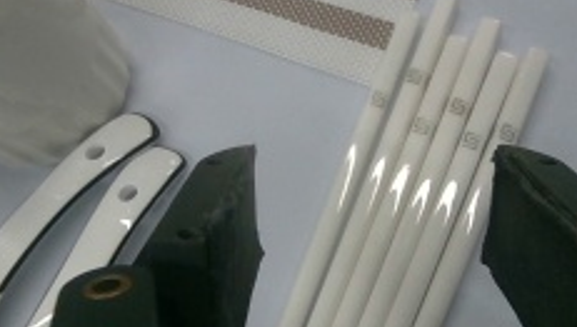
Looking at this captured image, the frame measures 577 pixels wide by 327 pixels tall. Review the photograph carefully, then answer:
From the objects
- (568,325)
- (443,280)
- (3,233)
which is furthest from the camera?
(3,233)

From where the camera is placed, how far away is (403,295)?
151mm

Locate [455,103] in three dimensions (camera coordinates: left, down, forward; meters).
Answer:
(-0.052, -0.019, 0.164)

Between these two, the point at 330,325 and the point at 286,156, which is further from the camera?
the point at 286,156

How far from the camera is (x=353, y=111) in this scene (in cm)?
17.6

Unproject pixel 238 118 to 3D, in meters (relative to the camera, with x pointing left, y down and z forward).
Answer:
(0.016, -0.015, 0.185)

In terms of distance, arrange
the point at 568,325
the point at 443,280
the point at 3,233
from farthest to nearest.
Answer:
the point at 3,233 > the point at 443,280 > the point at 568,325

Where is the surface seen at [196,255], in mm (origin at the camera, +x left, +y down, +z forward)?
(12, 12, 72)

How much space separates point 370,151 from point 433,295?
0.151 ft

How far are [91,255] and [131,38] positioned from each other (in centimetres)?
8.6

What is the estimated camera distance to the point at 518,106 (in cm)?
16.2

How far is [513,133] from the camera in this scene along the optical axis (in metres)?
0.160

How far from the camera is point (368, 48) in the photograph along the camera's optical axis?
18.3 cm

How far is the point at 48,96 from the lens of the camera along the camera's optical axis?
0.540 feet

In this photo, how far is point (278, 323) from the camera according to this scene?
15.6 centimetres

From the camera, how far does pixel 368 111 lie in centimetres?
16.9

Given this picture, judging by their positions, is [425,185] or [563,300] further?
[425,185]

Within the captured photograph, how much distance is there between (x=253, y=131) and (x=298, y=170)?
0.071ft

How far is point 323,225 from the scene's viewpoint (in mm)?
161

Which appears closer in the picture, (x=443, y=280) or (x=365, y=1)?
(x=443, y=280)

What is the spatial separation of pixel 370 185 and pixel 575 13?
0.090m

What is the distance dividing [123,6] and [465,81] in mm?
134

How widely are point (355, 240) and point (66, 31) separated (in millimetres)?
103
